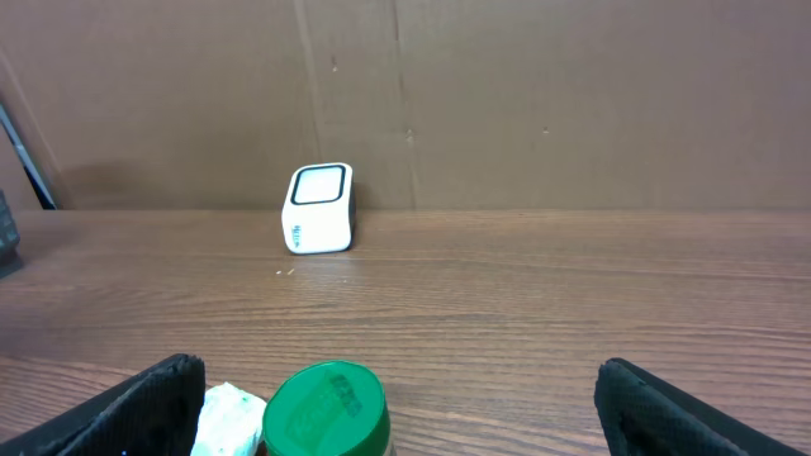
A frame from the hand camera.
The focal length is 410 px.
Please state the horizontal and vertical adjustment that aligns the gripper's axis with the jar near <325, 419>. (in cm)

Go 4 centimeters to the left and 11 centimeters down.

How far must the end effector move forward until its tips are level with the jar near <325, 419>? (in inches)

3 inches in the pointing direction.

